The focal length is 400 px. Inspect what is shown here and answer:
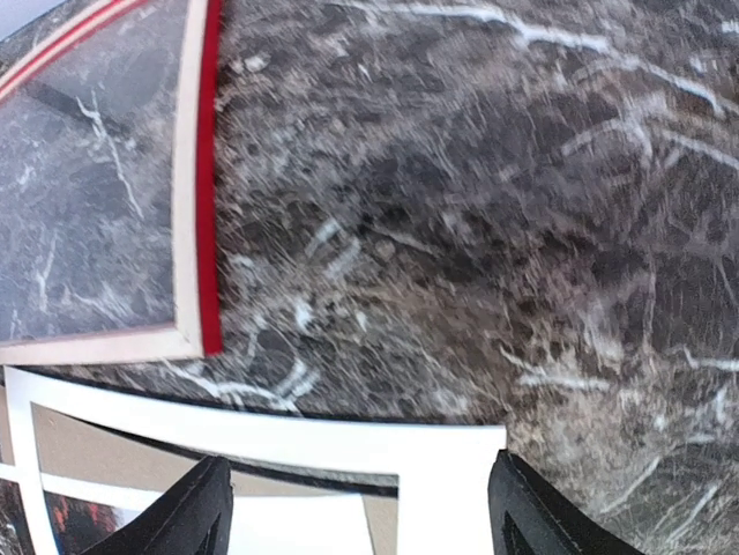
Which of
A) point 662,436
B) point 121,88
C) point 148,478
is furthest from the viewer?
point 121,88

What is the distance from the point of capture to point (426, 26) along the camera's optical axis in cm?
20.3

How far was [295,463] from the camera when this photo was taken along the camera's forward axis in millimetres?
191

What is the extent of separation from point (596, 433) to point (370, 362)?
0.121m

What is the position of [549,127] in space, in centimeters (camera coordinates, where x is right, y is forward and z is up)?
(10.0, 18.2, 7.9)

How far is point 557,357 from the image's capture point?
17.1cm

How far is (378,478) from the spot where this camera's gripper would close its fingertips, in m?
0.103

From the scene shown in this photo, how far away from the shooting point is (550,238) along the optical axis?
0.178 meters

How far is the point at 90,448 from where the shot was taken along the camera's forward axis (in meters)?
0.222

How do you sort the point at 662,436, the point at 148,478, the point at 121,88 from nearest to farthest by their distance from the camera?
1. the point at 662,436
2. the point at 148,478
3. the point at 121,88

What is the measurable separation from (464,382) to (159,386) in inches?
7.01

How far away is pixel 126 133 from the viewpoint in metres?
0.246

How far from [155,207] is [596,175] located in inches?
10.27

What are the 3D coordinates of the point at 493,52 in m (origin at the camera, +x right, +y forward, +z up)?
(0.077, 0.193, 0.129)

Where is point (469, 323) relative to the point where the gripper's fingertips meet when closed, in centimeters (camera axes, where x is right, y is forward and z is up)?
(5.2, 8.9, 3.1)

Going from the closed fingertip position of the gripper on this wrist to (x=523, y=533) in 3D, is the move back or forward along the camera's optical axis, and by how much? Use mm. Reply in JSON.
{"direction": "back", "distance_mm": 18}

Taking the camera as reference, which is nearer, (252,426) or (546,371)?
(546,371)

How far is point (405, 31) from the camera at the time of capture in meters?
0.206

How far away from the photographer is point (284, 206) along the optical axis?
0.210m

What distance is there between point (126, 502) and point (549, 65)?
38.7 centimetres

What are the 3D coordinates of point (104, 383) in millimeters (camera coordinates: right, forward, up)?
(-176, 229, -73)

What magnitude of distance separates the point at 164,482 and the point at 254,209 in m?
0.178

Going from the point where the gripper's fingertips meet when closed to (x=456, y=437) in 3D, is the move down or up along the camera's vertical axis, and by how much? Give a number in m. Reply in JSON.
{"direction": "down", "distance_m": 0.025}

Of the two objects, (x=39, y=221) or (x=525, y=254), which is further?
(x=39, y=221)

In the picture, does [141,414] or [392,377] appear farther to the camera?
[141,414]

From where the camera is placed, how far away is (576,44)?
0.182m

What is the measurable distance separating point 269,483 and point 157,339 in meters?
0.099
